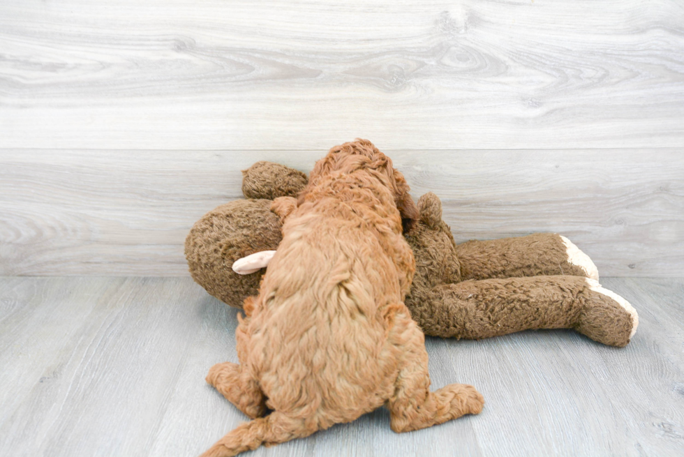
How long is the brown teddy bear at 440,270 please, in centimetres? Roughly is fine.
approx. 45 centimetres
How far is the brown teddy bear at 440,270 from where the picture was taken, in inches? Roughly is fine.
approx. 23 inches
